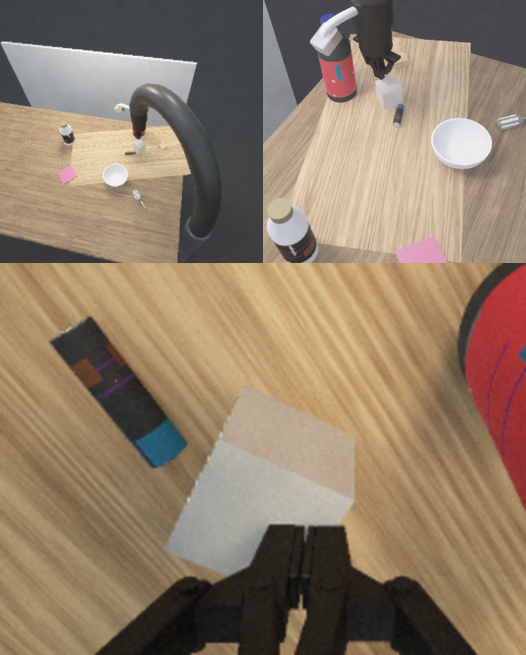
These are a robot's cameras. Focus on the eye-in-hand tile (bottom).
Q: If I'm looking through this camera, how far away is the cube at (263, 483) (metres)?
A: Somewhere near 0.171 metres.
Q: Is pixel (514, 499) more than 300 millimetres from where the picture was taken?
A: no
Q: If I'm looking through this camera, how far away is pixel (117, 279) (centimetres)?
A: Around 19.2 centimetres.
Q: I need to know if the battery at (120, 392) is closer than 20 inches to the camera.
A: yes
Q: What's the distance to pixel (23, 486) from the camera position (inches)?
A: Somewhere near 9.2 inches.
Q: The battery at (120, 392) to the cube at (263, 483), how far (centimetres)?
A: ~5.6 centimetres
